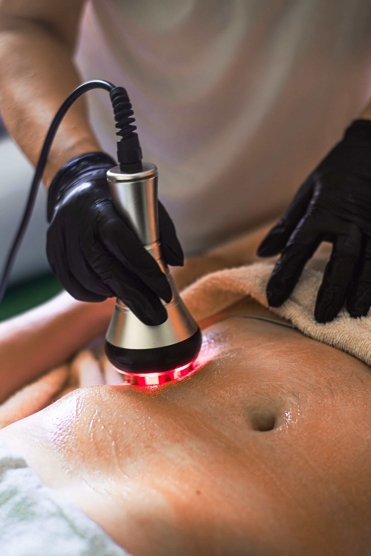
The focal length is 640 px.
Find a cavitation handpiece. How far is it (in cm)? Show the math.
Position in the image: (124, 325)
Endpoints: (134, 172), (157, 382)
Apparent span = sqrt((157 - 134)^2 + (382 - 172)^2) = 211 px
True span: about 17.4 cm
Depth = focal length * true span / apparent span = 640 * 17.4 / 211 = 52.8 cm
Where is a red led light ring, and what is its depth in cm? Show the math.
Position in the image: (156, 376)
Endpoints: (124, 380), (192, 371)
Apparent span = sqrt((192 - 124)^2 + (380 - 371)^2) = 69 px
True span: about 5.9 cm
Depth = focal length * true span / apparent span = 640 * 5.9 / 69 = 54.7 cm
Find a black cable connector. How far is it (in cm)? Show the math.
Position in the image: (126, 132)
Endpoints: (118, 86), (133, 171)
Apparent span = sqrt((133 - 118)^2 + (171 - 86)^2) = 86 px
True span: about 6.7 cm
Depth = focal length * true span / apparent span = 640 * 6.7 / 86 = 49.9 cm
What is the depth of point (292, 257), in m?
0.620
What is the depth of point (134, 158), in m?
0.505
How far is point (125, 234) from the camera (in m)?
0.511
